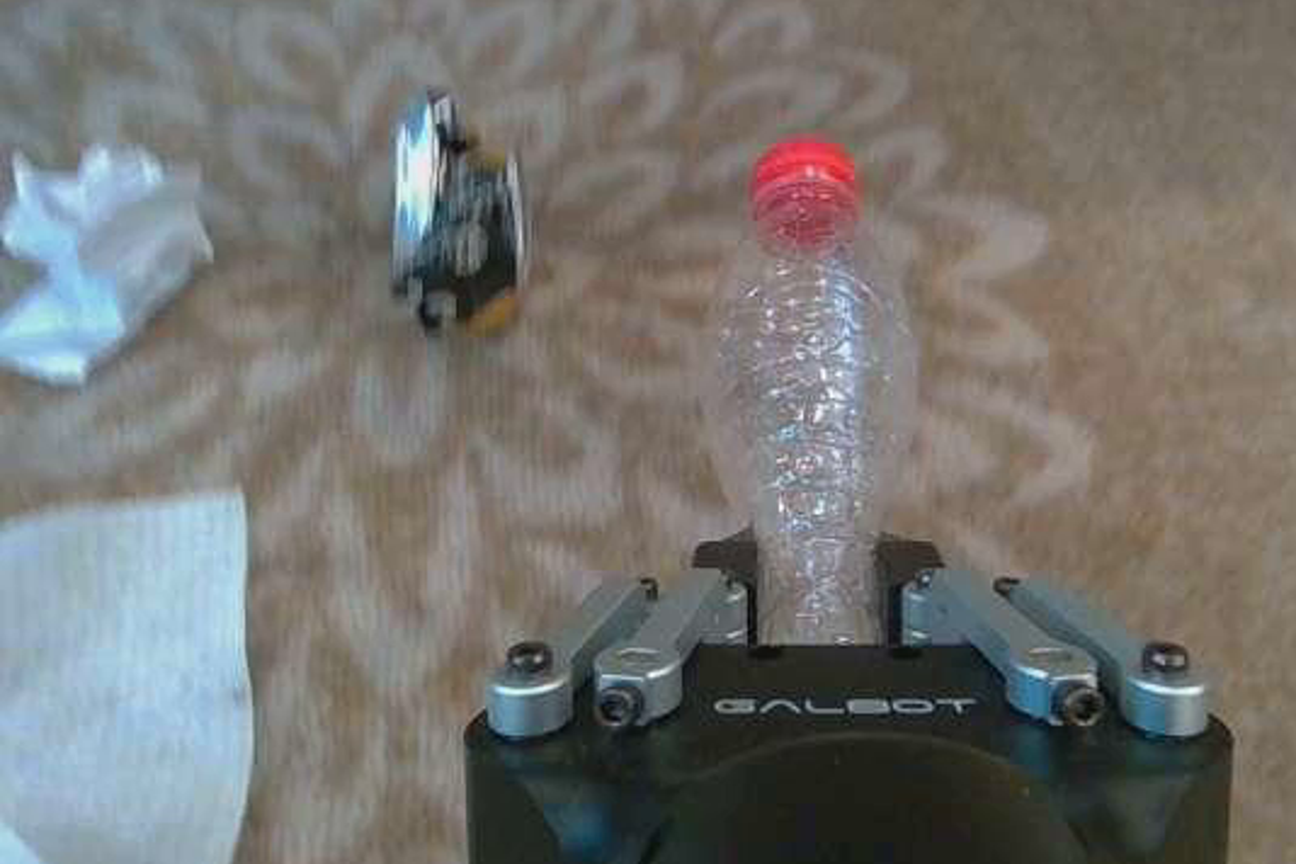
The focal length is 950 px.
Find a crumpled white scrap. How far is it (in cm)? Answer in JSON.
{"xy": [93, 253], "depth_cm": 27.4}
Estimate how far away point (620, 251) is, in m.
0.333
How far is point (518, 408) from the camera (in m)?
0.291
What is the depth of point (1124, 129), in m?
0.407
